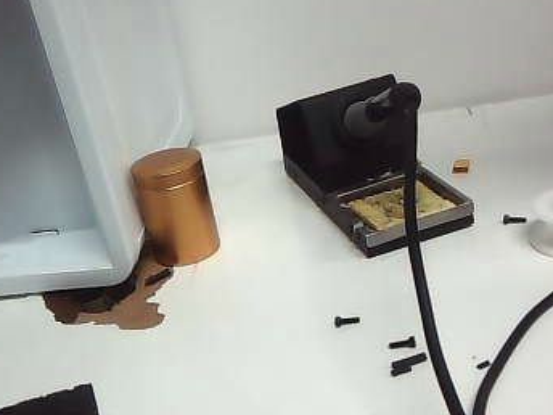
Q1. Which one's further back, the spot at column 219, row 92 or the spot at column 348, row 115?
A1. spot at column 219, row 92

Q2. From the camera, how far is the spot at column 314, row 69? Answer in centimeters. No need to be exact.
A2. 64

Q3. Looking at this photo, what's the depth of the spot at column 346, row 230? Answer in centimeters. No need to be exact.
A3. 46

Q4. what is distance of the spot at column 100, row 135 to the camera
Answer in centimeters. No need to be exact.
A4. 42

